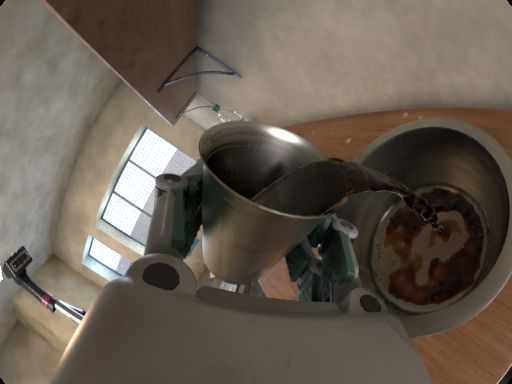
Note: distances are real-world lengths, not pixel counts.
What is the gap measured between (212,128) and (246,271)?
8.3 centimetres

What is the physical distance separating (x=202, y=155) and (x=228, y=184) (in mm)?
62

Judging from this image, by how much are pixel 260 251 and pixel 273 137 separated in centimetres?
7.2

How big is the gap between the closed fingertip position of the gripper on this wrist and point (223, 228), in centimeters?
4.6

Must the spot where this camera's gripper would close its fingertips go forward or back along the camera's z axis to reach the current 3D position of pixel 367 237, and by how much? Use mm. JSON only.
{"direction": "forward", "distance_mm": 64}

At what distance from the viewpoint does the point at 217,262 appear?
11.1 centimetres

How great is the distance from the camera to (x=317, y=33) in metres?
0.230

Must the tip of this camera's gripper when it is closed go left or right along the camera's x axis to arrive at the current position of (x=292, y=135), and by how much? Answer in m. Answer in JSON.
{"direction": "right", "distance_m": 0.027}

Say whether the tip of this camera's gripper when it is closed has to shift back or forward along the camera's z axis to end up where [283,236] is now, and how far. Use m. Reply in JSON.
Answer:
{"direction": "back", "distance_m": 0.052}

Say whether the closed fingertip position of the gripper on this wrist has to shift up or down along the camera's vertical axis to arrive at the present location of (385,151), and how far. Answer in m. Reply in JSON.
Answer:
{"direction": "up", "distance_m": 0.056}

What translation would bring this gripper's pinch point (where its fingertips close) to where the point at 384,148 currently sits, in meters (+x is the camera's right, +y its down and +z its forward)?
(0.129, -0.059, 0.026)

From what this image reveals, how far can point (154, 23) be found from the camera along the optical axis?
20.8 cm

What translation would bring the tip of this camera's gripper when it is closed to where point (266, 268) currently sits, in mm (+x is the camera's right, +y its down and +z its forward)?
(10, 30, -18)

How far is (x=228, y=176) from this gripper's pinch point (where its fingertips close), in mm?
31

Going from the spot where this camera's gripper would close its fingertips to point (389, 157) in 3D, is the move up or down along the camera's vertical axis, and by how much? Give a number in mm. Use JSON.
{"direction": "up", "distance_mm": 51}

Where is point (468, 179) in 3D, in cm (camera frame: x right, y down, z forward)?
(20.1, -1.2, 9.8)

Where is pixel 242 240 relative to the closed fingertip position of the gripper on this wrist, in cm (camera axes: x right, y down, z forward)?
(-0.3, 0.5, -4.6)

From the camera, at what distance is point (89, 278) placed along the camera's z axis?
2.121m

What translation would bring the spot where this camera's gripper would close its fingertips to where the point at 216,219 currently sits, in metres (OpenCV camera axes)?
(-0.014, -0.004, -0.045)

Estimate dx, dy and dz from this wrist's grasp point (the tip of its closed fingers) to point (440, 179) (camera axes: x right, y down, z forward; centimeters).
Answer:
(20.9, -3.0, 1.3)
